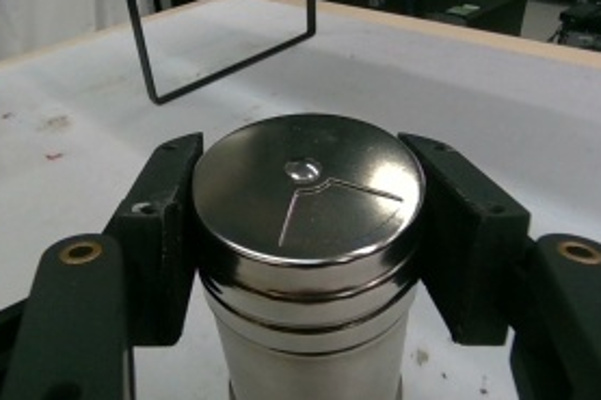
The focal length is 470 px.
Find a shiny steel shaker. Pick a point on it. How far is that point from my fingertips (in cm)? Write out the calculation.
Where the fingertips would meet: at (294, 170), depth ≈ 11.2 cm
Shiny steel shaker: at (310, 180), depth ≈ 8.3 cm
Ahead = object depth - fingertip depth = 8.3 - 11.2 = -2.9 cm
Right of the fingertips ≈ 0.1 cm
Down from the fingertips ≈ 0.0 cm
Total distance = sqrt(ahead^2 + right^2 + down^2) = sqrt((-2.9)^2 + 0.1^2 + 0.0^2) = 2.9 cm
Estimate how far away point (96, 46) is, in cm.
52.2
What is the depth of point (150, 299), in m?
0.074
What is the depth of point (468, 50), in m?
0.425
